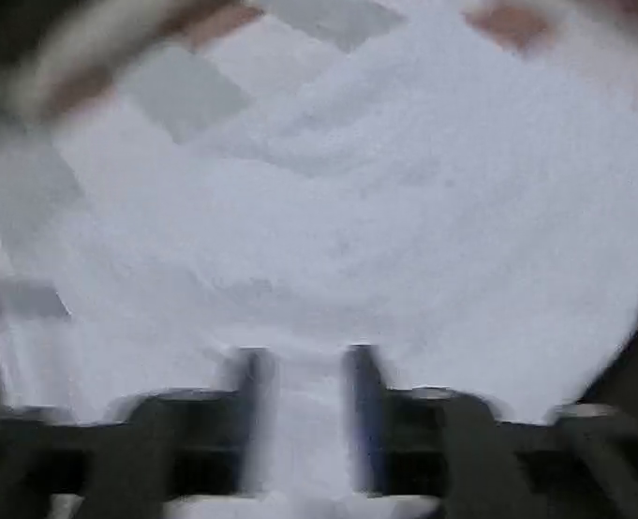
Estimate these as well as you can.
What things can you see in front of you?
I can see my dark gripper fingers, a large pale cloth-like surface with grey and reddish-brown patches near its edges, and a blurry pale bar-like shape at the top left.
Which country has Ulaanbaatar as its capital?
Mongolia
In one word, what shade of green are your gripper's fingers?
Black
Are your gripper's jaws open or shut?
The jaws are open, with a gap between the two fingers.
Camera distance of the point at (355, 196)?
It's roughly 344 mm from the lens.
